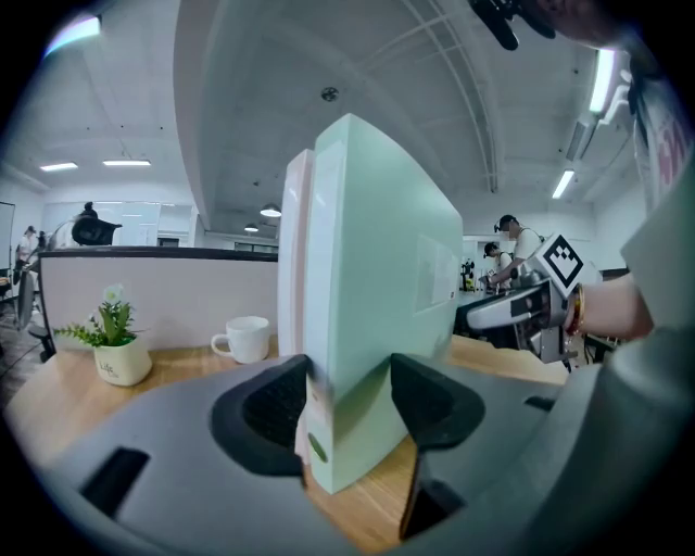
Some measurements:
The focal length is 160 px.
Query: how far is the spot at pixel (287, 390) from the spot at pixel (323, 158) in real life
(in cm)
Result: 12.6 centimeters.
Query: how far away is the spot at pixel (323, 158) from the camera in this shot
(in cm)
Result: 8.2 centimeters.
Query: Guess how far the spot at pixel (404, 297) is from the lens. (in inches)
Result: 4.1 inches.
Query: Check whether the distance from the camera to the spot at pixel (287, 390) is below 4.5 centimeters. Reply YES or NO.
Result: NO.
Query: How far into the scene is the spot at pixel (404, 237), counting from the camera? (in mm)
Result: 101 millimeters.
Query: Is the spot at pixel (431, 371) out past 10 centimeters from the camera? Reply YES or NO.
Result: NO.
